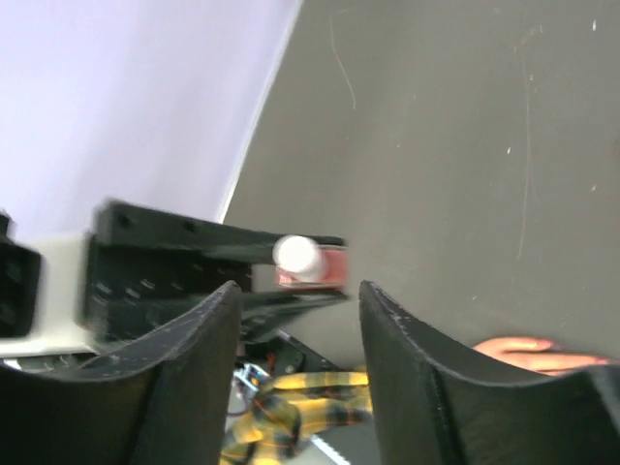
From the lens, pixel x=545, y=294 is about 47.5 centimetres away.
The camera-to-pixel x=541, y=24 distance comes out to 53.5 centimetres.
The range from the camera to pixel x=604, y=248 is 44.9 centimetres.
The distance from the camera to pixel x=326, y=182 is 70.8 centimetres.
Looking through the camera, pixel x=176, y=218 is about 20.0 centimetres away.
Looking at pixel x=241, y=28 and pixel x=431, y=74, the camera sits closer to pixel x=431, y=74.
